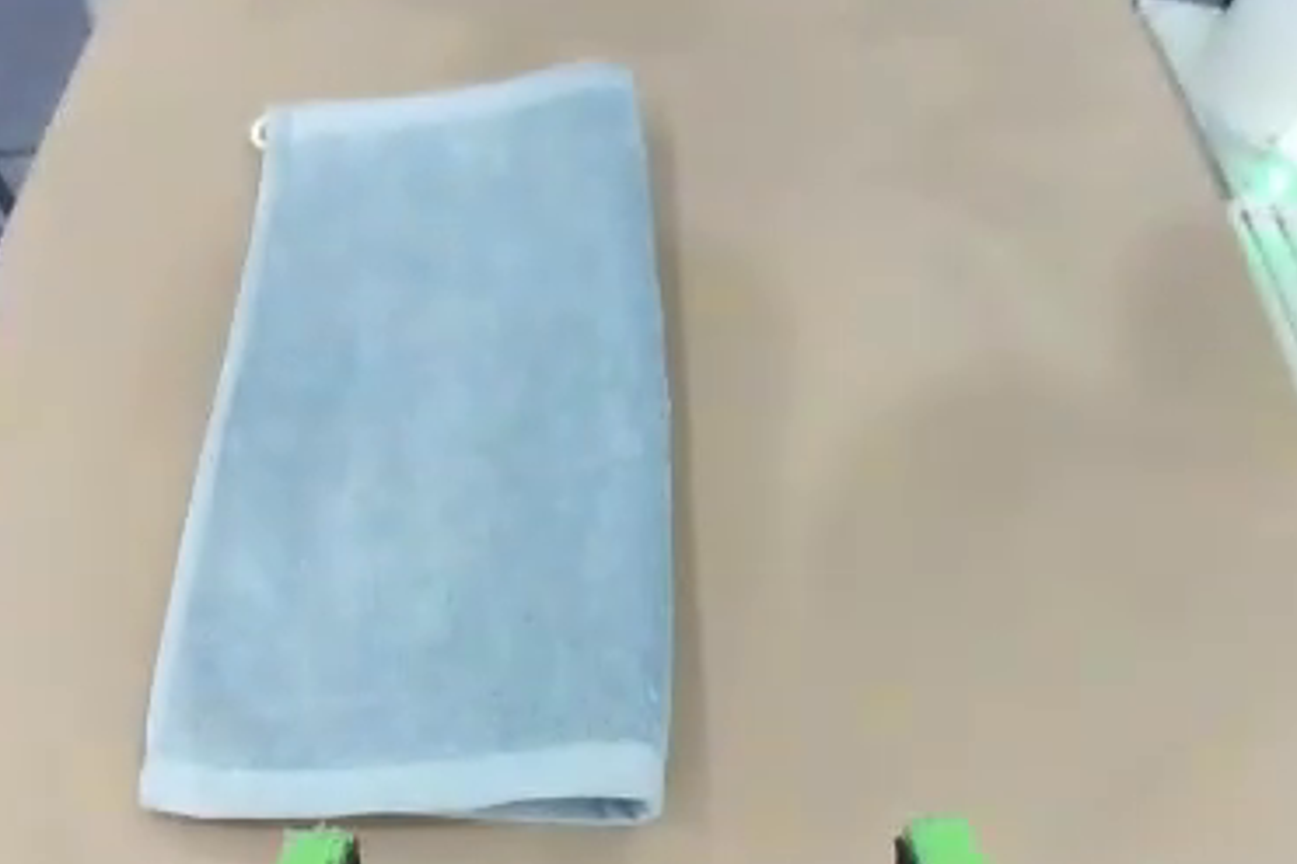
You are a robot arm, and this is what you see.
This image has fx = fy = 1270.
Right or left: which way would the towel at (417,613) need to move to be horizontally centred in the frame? right
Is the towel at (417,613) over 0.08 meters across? Yes.
